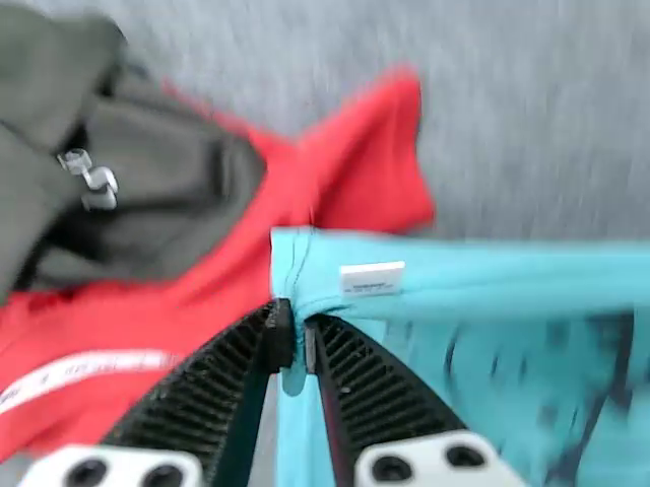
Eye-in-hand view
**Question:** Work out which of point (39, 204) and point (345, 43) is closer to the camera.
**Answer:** Point (39, 204)

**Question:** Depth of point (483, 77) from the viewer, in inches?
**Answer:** About 9.5 inches

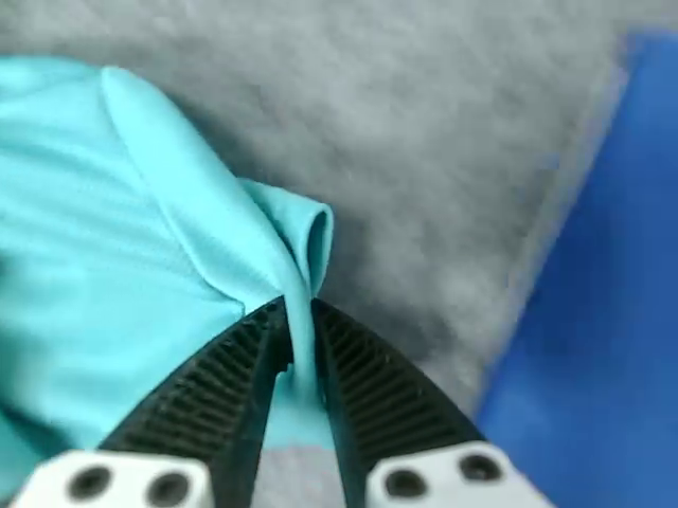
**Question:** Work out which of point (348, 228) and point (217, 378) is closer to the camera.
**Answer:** Point (217, 378)

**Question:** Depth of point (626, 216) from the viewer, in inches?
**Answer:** About 4.8 inches

